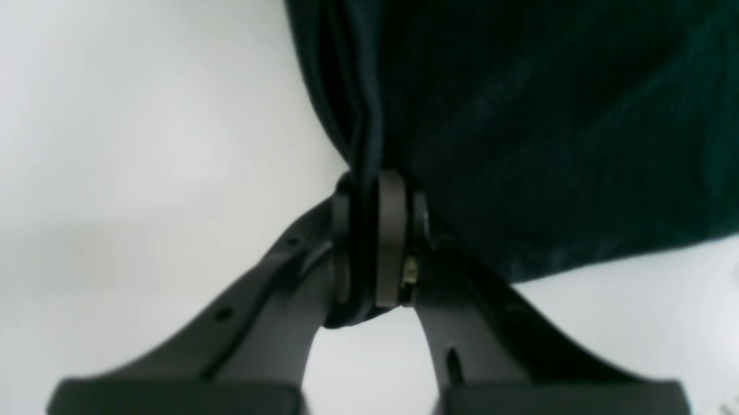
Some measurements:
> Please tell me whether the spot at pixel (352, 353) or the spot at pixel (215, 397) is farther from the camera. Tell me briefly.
It would be the spot at pixel (352, 353).
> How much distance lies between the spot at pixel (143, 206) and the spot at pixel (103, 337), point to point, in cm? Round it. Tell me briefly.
About 7 cm, straight-line.
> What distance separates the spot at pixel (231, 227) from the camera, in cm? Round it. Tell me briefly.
About 13 cm from the camera.
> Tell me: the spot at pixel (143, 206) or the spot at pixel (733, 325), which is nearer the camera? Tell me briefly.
Pretty sure it's the spot at pixel (143, 206).
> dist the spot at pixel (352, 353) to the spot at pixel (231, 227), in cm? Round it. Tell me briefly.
Approximately 8 cm.
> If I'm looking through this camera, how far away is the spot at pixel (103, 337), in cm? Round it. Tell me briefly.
Somewhere near 14 cm.
